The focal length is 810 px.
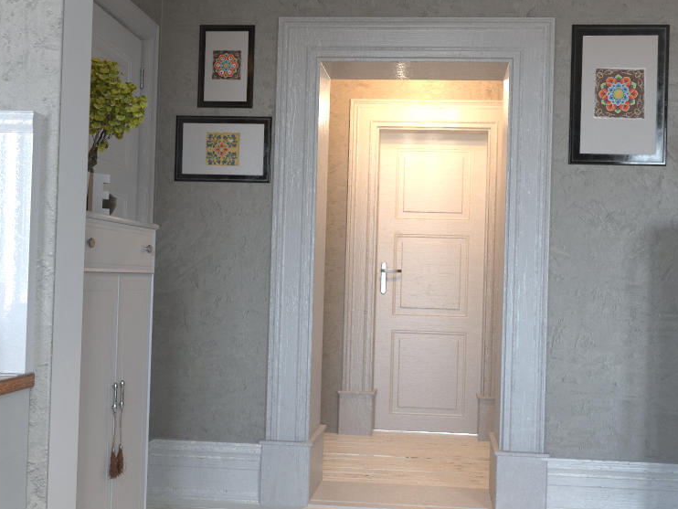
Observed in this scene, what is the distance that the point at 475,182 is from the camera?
5881mm

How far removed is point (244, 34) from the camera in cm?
409

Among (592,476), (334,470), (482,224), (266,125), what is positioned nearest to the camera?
(592,476)

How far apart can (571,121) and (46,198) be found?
261 centimetres

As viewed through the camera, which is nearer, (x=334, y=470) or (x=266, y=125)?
(x=266, y=125)

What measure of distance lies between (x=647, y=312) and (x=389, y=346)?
2418mm

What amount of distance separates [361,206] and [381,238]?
0.31 m

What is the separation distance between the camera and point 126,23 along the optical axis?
362 centimetres

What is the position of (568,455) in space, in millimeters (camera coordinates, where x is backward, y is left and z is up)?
(-3827, -1102, -965)

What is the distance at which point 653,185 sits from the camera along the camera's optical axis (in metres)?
3.82

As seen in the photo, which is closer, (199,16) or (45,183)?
(45,183)

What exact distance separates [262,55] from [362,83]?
6.09 feet

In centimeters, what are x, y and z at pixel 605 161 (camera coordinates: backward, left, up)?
(-384, -128, 45)

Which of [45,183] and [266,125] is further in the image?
[266,125]

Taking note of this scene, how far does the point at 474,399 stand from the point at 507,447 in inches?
78.5

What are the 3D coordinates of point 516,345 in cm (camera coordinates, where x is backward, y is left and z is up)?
(-386, -86, -44)

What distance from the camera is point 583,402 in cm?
383

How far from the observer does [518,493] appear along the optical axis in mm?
3808

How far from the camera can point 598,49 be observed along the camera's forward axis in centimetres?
387

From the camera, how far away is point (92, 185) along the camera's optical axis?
103 inches

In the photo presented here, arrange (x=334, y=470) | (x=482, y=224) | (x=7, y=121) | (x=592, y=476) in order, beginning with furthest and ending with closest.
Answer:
(x=482, y=224), (x=334, y=470), (x=592, y=476), (x=7, y=121)

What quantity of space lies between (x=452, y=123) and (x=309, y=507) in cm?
299

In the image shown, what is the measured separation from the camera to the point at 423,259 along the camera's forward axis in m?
5.91
